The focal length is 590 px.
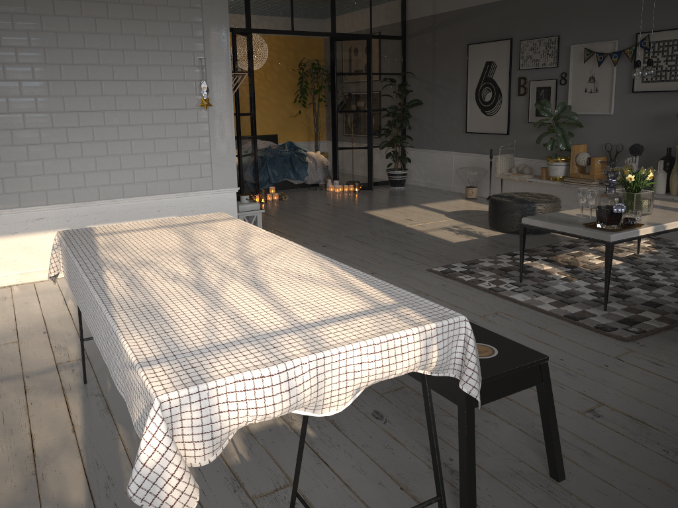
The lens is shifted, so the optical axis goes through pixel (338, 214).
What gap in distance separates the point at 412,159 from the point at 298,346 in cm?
845

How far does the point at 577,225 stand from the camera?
154 inches

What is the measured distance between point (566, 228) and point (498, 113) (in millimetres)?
4282

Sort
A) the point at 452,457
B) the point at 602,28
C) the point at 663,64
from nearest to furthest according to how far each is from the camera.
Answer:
the point at 452,457 → the point at 663,64 → the point at 602,28

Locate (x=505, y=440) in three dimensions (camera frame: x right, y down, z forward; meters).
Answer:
(0.67, 0.91, 2.35)

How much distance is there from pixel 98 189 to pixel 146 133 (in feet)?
1.96

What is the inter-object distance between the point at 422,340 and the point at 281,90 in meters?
10.3

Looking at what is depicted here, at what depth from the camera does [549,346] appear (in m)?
3.24

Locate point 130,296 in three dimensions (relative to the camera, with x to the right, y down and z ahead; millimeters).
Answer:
(-626, 247, 1762)

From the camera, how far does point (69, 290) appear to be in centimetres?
438

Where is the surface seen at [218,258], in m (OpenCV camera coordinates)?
(-0.45, 0.16, 2.18)

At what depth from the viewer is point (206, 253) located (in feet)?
7.41

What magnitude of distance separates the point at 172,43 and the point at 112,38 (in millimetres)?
476

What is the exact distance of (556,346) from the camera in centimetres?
322

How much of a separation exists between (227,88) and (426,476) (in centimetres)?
392

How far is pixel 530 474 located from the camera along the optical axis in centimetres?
213

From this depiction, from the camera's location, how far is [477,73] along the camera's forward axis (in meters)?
8.12

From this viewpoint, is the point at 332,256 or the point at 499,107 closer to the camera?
the point at 332,256

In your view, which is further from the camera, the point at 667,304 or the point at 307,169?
the point at 307,169

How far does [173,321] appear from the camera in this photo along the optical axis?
5.08 feet

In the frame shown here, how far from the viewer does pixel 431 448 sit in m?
1.65

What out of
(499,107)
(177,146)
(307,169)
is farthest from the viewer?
(307,169)

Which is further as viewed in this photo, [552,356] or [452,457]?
[552,356]
